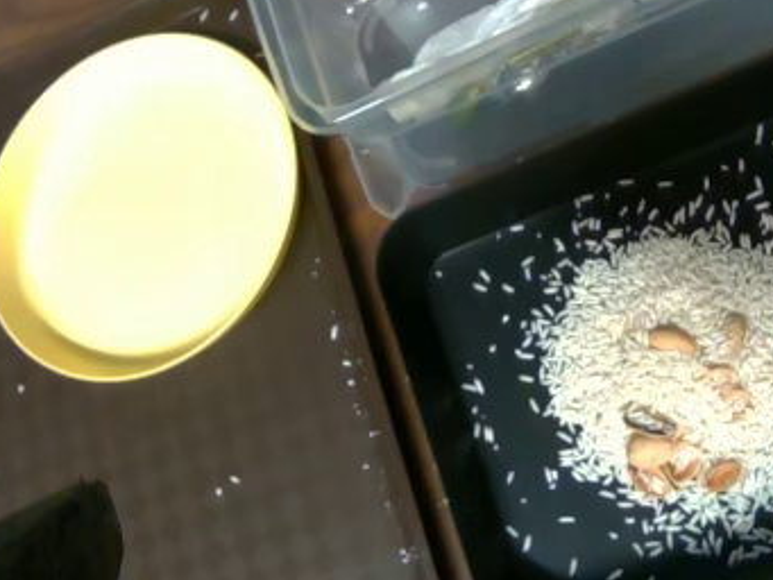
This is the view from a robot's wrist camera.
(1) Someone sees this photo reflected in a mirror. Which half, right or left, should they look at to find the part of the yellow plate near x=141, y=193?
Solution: Right
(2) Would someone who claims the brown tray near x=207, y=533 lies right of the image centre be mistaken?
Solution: Yes
